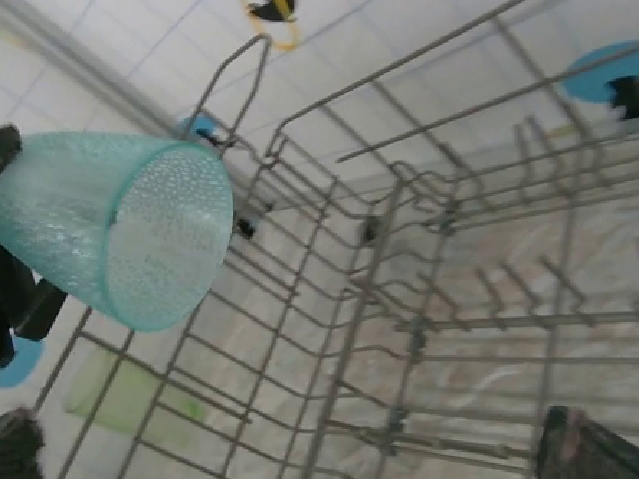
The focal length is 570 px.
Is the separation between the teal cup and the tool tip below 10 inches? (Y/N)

Y

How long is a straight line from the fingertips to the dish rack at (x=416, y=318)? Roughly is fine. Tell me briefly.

The gap is 16 inches.

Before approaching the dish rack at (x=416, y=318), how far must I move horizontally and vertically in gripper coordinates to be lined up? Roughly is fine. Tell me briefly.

It's 4 inches to the right and 8 inches down.

